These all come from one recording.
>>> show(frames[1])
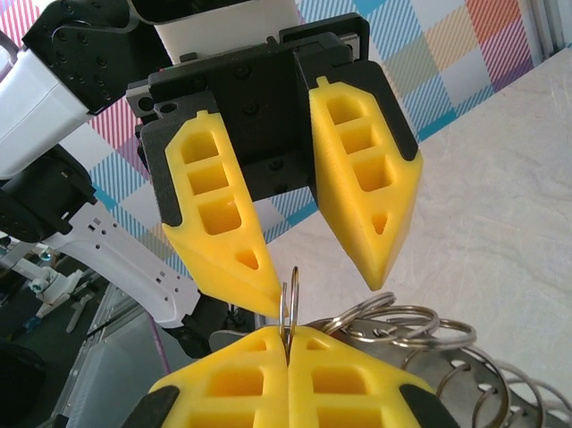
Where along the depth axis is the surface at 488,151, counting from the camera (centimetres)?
about 56.9 cm

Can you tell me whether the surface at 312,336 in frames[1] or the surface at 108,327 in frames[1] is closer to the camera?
the surface at 312,336 in frames[1]

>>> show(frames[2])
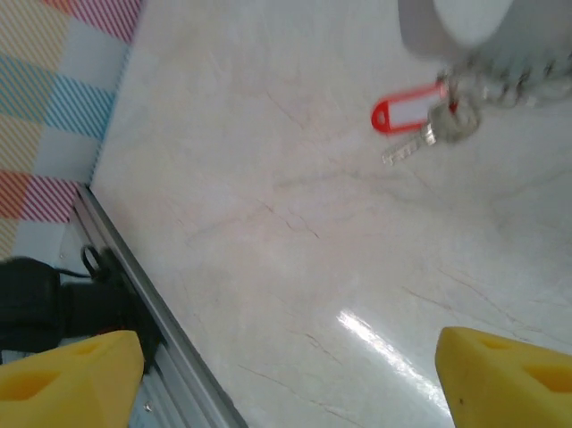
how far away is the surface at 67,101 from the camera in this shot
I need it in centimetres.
about 57.2 cm

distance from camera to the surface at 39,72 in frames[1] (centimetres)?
about 22.7 cm

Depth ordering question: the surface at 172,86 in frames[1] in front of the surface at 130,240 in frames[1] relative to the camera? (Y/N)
Y

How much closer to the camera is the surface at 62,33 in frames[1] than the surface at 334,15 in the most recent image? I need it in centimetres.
5.4 cm

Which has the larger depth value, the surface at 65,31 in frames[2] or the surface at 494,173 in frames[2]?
the surface at 65,31 in frames[2]

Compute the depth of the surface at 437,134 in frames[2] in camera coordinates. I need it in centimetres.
about 18.8 cm

